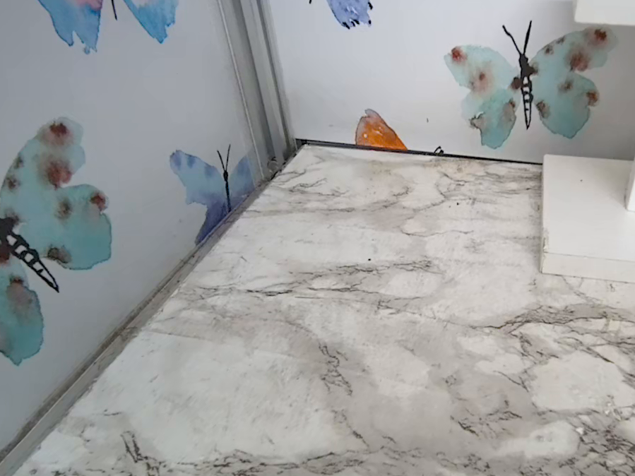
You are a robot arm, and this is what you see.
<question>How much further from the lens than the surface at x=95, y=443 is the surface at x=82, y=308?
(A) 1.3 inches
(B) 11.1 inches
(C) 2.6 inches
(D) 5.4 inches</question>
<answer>(D)</answer>
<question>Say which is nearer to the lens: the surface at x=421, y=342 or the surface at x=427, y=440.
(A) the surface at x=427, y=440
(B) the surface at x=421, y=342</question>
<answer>(A)</answer>
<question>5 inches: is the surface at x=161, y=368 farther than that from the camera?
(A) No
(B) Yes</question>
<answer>(B)</answer>
